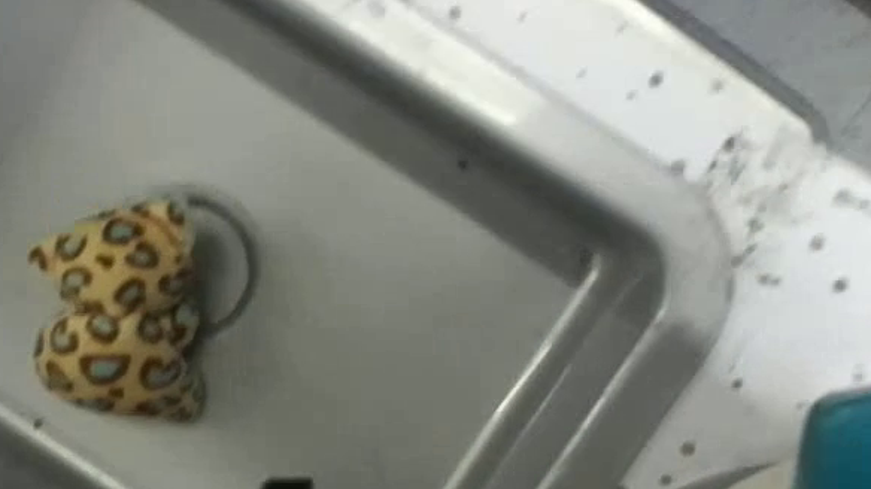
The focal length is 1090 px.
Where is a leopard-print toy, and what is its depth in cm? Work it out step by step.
Location: (117, 263)
Edge pixels: (108, 212), (121, 413)
Size in the image = sqrt((121 - 108)^2 + (413 - 212)^2) = 201 px
Actual size ≈ 5.8 cm
Distance = focal length * actual size / size in the image = 1090 * 5.8 / 201 = 31.5 cm
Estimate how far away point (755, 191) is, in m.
0.243
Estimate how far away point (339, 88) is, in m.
0.322
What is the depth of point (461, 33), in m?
0.245
